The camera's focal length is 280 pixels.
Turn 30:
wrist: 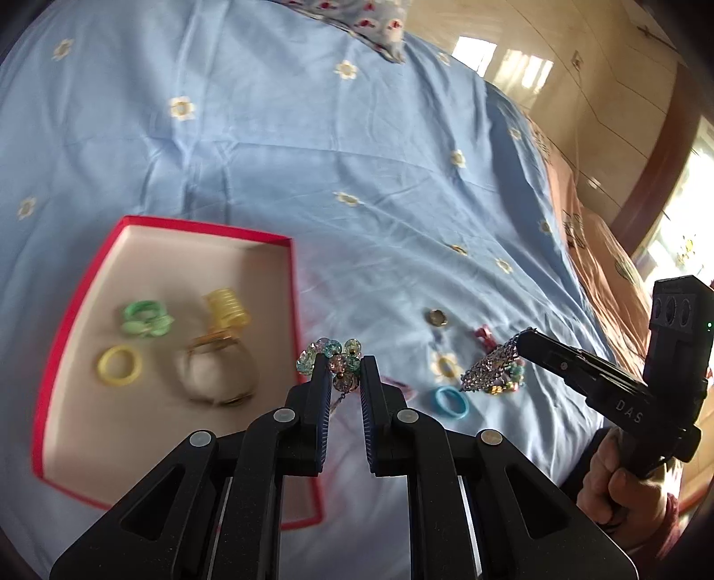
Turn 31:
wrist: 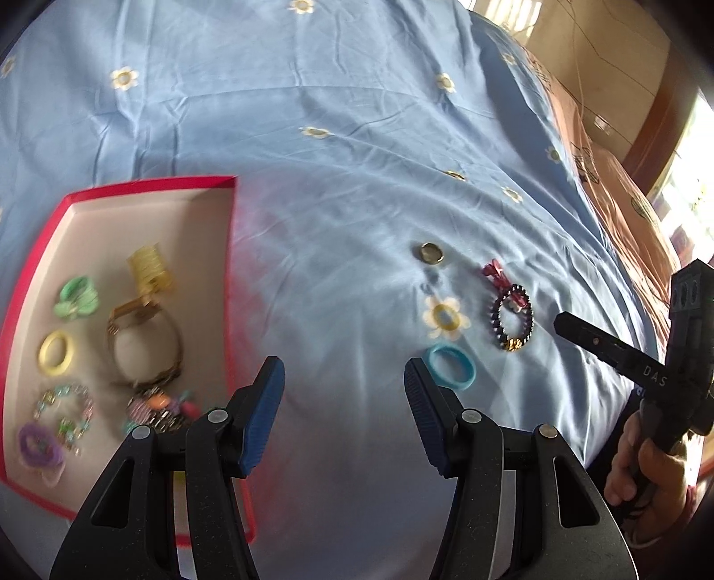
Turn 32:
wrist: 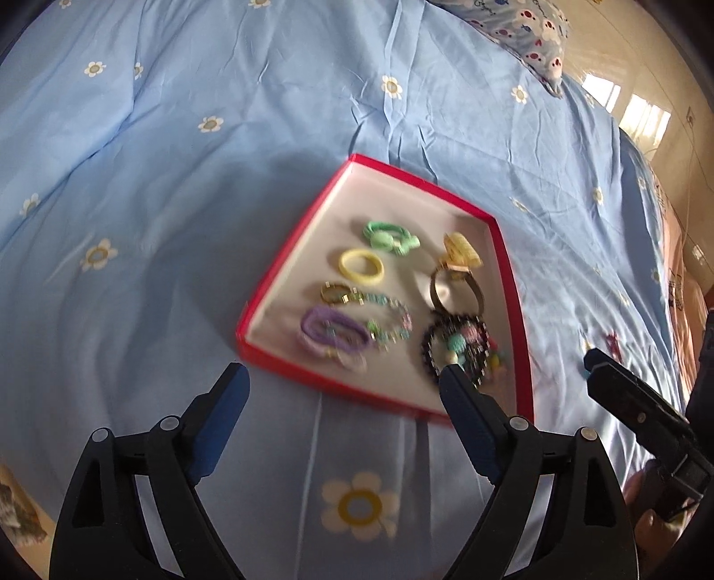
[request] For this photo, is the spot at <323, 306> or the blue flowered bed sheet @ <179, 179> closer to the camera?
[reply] In the comparison between the spot at <323, 306> and the blue flowered bed sheet @ <179, 179>, the closer to the camera is the spot at <323, 306>.
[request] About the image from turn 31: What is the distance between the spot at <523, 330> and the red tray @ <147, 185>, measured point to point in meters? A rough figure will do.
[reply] The distance separating the spot at <523, 330> and the red tray @ <147, 185> is roughly 0.39 meters.
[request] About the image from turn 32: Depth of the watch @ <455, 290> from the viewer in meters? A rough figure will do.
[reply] In camera coordinates, the watch @ <455, 290> has a depth of 0.25 meters.
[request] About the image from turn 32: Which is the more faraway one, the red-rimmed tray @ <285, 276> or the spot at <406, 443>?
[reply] As for the red-rimmed tray @ <285, 276> and the spot at <406, 443>, the farther away is the red-rimmed tray @ <285, 276>.
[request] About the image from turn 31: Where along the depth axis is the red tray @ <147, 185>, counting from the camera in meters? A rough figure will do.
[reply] From where the picture was taken, the red tray @ <147, 185> is about 0.21 meters away.
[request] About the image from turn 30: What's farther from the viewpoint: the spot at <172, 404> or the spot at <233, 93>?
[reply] Of the spot at <172, 404> and the spot at <233, 93>, the one farther from the camera is the spot at <233, 93>.
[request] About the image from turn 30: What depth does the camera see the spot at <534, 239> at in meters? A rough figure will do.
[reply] The distance from the camera to the spot at <534, 239> is 0.60 meters.
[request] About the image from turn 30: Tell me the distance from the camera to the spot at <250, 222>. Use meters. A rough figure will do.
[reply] The picture puts the spot at <250, 222> at a depth of 0.33 meters.
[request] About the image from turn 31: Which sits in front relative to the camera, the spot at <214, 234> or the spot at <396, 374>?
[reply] Comparing how far the spot at <214, 234> and the spot at <396, 374> are from the camera, the nearer is the spot at <396, 374>.
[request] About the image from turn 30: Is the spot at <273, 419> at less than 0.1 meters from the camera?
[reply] Yes
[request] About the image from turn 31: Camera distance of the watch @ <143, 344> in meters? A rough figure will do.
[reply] In camera coordinates, the watch @ <143, 344> has a depth of 0.15 meters.
